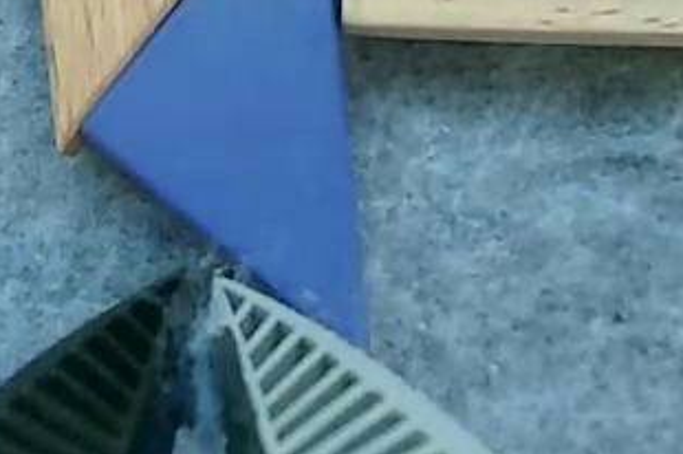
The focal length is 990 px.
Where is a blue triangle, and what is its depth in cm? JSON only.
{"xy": [223, 117], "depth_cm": 12.7}
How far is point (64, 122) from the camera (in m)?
0.129
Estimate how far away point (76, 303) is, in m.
0.135
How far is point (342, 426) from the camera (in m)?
0.097
